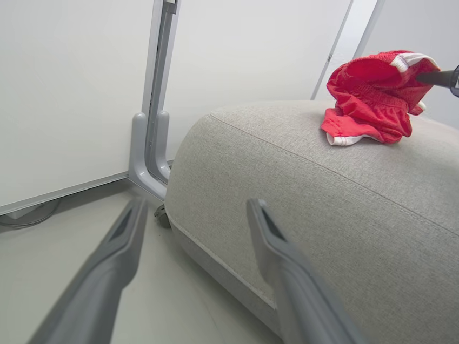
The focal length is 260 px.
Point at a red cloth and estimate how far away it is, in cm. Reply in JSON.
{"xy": [375, 88], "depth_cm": 37.7}
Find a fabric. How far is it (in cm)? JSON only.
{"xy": [437, 277], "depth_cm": 25.1}
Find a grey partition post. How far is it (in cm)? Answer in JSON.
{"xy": [149, 169], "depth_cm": 76.5}
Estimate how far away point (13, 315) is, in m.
0.415
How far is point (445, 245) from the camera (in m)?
0.253
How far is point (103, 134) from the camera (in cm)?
60.5
